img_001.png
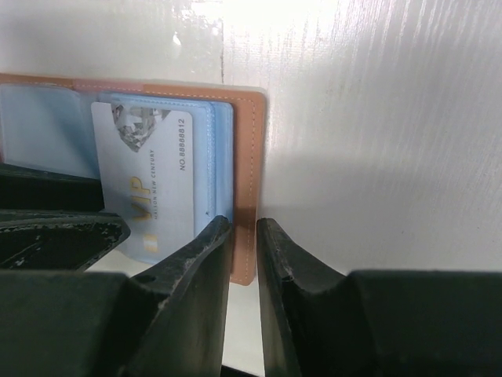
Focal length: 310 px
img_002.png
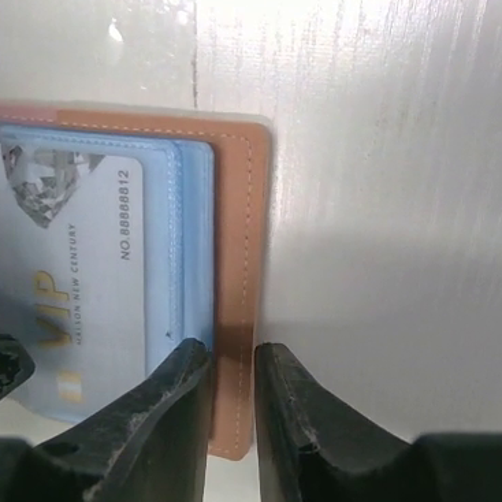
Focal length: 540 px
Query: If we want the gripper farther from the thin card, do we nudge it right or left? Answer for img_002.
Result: Right
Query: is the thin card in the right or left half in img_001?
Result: Left
